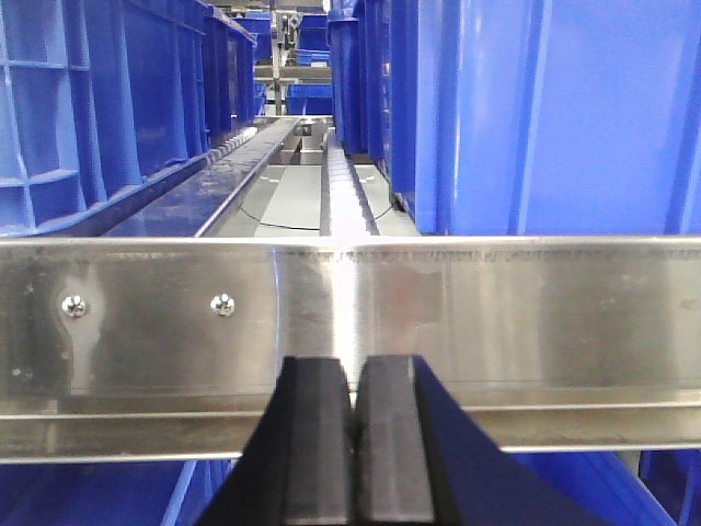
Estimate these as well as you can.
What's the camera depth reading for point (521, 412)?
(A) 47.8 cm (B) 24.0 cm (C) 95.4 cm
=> B
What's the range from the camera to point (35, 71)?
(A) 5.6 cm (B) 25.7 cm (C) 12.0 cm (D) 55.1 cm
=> B
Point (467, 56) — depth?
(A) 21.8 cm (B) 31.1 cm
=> A
